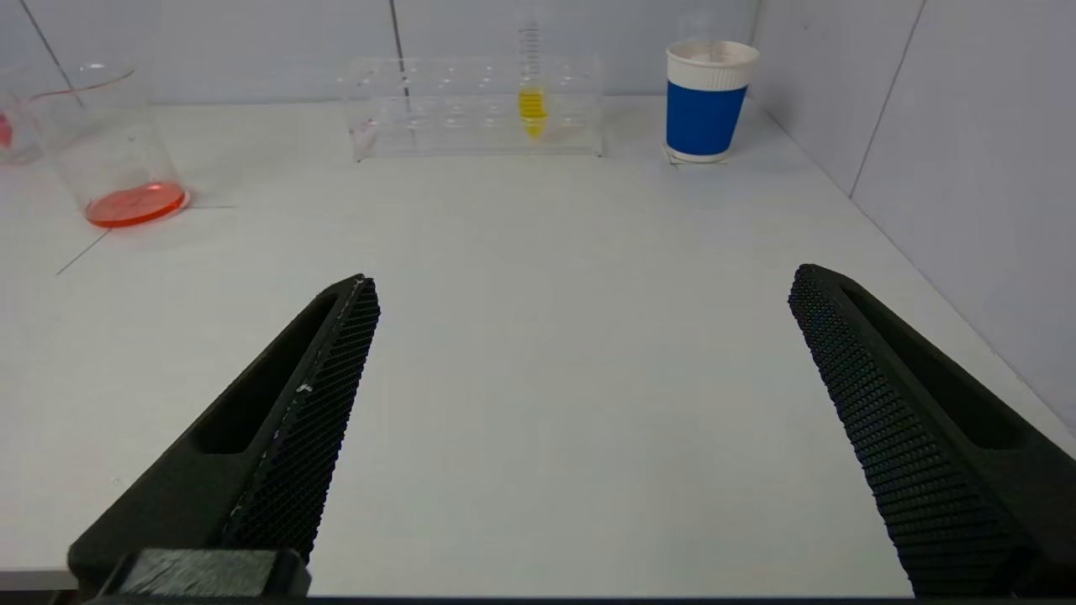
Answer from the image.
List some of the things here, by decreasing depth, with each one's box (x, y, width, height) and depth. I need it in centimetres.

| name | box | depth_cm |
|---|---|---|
| blue white paper cup | [666, 40, 93, 122] | 45.0 |
| clear plastic cup | [20, 63, 169, 165] | 39.1 |

